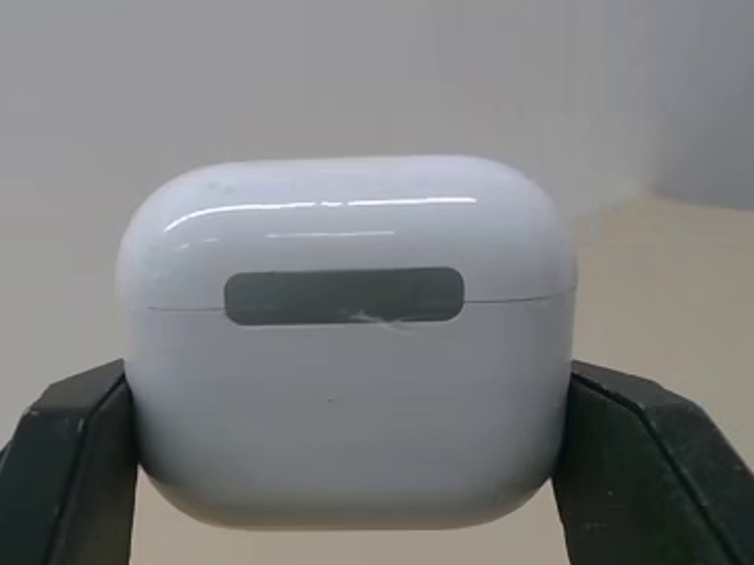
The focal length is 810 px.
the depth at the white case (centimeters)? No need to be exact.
roughly 8 cm
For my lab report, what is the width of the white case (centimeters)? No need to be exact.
roughly 5 cm
